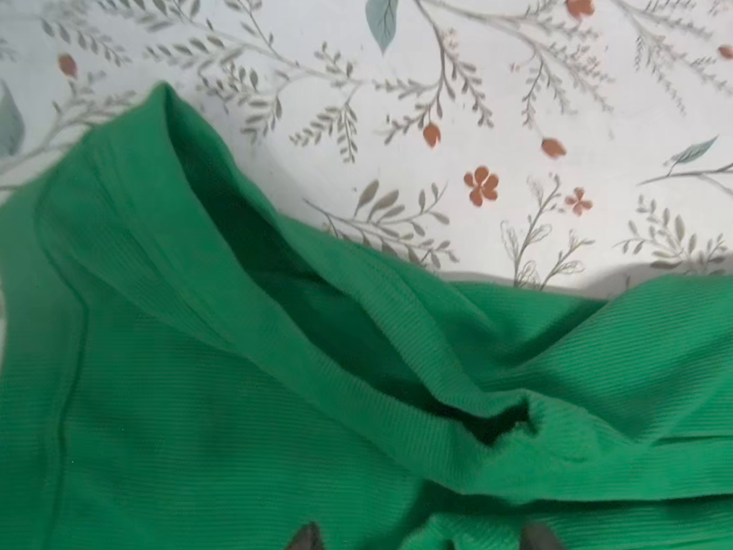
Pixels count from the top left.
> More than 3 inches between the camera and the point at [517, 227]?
yes
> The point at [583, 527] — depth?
about 5.8 inches
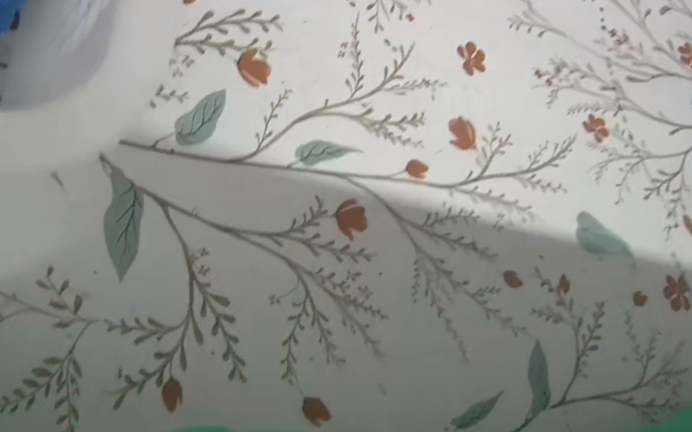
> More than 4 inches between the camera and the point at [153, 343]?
yes
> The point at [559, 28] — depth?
about 13.5 inches
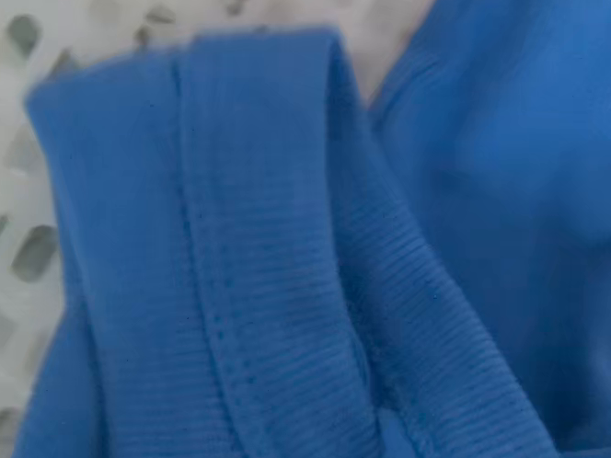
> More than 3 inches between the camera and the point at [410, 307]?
yes
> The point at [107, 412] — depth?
about 3.9 inches
